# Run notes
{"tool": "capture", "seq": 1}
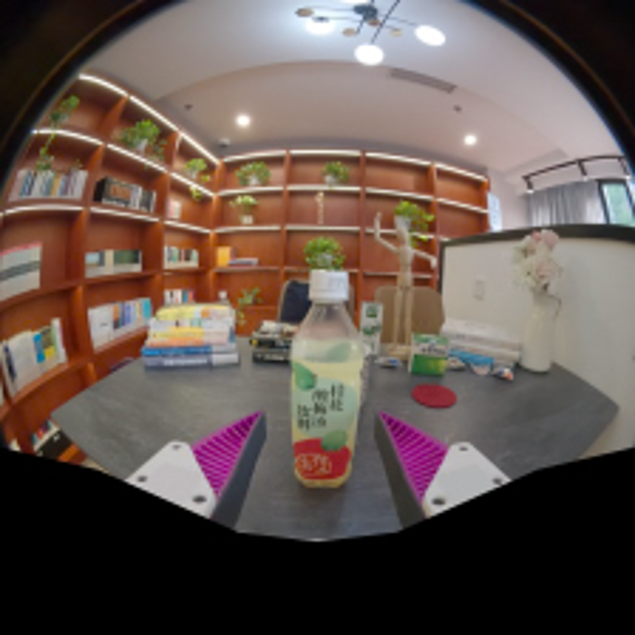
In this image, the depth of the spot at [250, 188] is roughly 7.5 ft.
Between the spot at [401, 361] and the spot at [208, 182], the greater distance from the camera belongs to the spot at [208, 182].
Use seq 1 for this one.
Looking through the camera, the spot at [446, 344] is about 1.5 ft away.
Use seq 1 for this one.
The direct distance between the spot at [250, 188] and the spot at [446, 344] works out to 8.2 ft.
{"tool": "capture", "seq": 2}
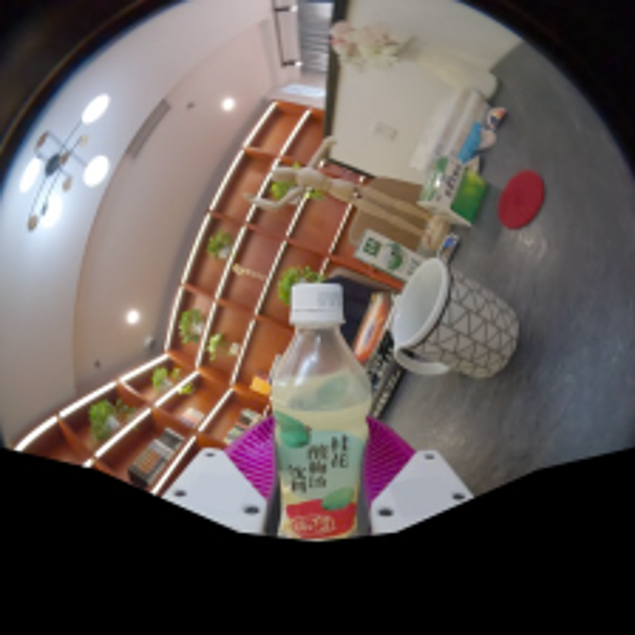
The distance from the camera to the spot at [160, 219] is 5.9 ft.
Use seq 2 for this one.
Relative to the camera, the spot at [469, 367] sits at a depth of 0.6 ft.
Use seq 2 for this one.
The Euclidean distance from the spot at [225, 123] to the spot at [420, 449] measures 9.2 ft.
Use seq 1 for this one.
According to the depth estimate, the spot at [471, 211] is 7.7 ft from the camera.
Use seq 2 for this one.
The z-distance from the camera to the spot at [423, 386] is 0.9 ft.
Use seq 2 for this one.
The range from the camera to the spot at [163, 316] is 7.8 ft.
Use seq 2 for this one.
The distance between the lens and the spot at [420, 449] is 0.7 ft.
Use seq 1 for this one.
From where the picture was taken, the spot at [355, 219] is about 8.0 ft away.
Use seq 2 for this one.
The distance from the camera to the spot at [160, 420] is 5.1 ft.
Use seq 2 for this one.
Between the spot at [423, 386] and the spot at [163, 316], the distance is 9.2 ft.
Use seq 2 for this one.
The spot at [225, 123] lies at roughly 5.8 ft from the camera.
